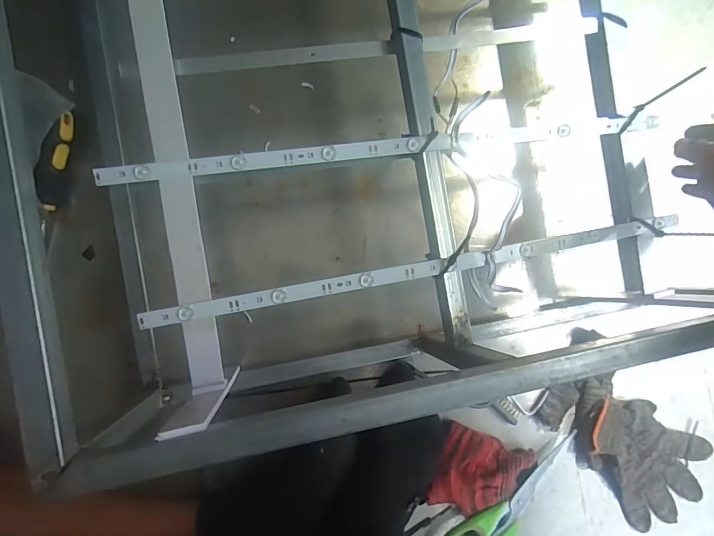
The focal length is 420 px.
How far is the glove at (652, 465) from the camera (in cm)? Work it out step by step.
Endpoints: (645, 399), (645, 533)
Physical size ≈ 16.5 cm
Apparent size = 533 − 399 = 134 px
Depth = focal length × physical size ÷ apparent size = 420 × 16.5 ÷ 134 = 51.7 cm
